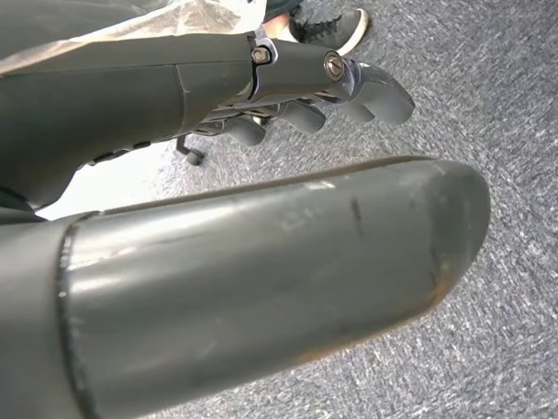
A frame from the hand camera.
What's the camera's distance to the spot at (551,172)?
Its depth is about 22.7 inches.
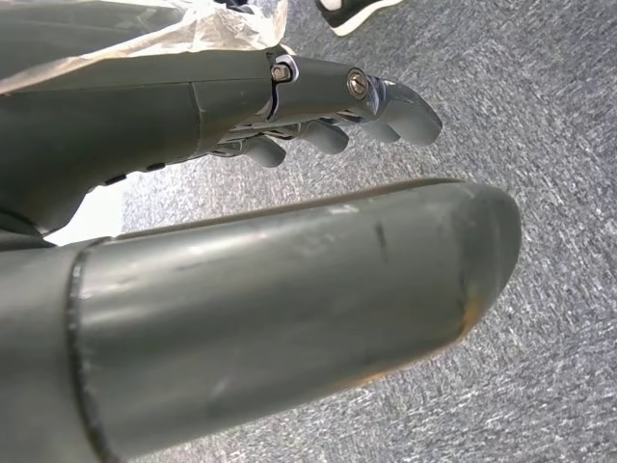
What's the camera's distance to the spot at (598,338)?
Its depth is about 20.5 inches.
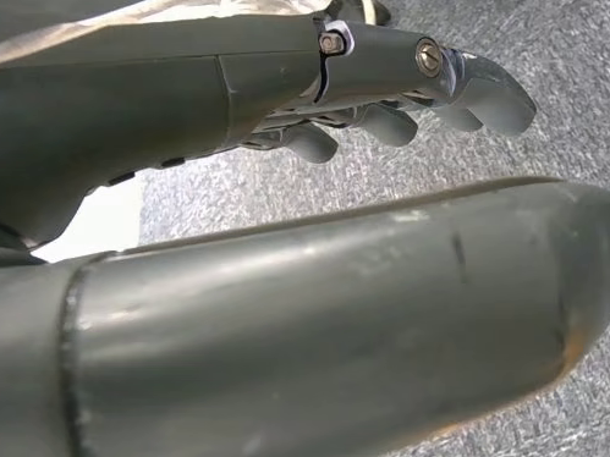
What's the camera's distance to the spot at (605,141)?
Its depth is about 24.9 inches.
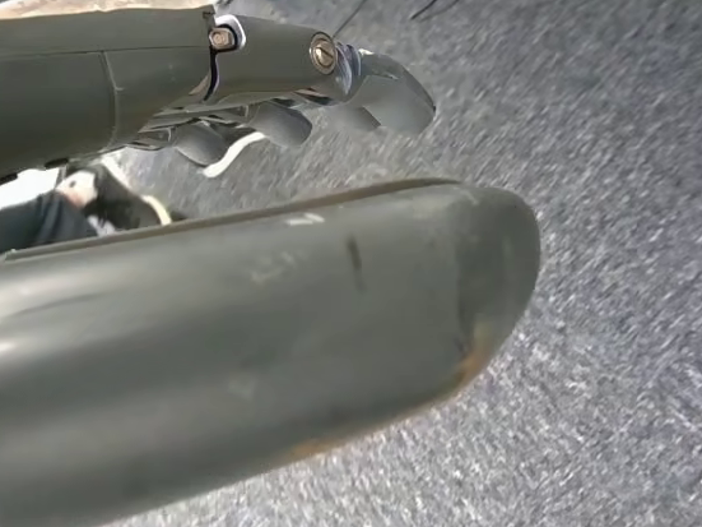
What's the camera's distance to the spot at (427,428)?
Its depth is about 28.5 inches.
